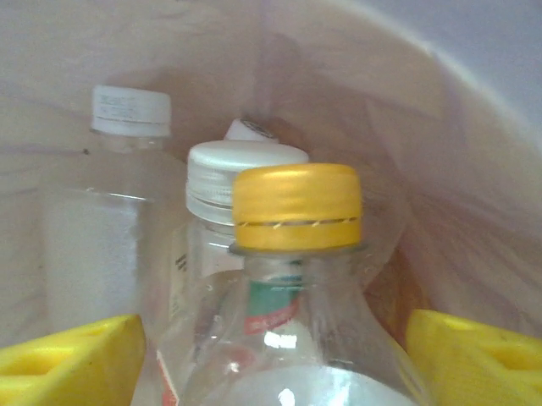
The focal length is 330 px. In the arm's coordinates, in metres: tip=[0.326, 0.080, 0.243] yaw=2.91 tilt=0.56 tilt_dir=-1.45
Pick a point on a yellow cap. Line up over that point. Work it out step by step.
Yellow cap: pixel (303, 206)
Spot straight below the gripper: (275, 328)
Offset right in the image ~ 0.012 m
Offset up in the image ~ 0.033 m
Image right, in the arm's axes = (cos(yaw), sin(yaw)) = (cos(2.91), sin(2.91)) = (-0.973, 0.230)
Image up, in the arm's axes = (-sin(yaw), cos(yaw)) = (-0.230, -0.973)
Move = offset right * image right + offset up * image up = 0.012 * (-0.973, 0.230) + 0.033 * (-0.230, -0.973) = (-0.019, -0.029) m
Goal = tip + move = (0.326, 0.080) + (-0.019, -0.029) = (0.307, 0.051) m
Length of the move = sqrt((-0.019)**2 + (-0.029)**2) = 0.035 m
Lined up already (within 0.02 m)? 0.035 >= 0.02, so no
